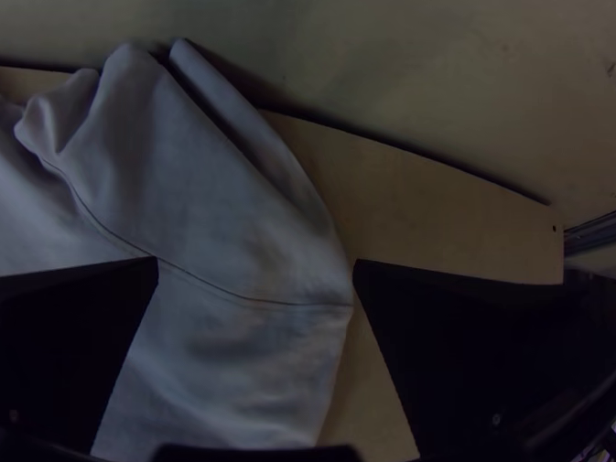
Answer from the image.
Give me the depth of the spot at pixel <418, 373>. 0.076 m
Looking at this photo, what's the depth of the spot at pixel <81, 1>? 0.112 m
Now find how far the spot at pixel <395, 193> is from the spot at pixel <1, 265>. 0.270 m
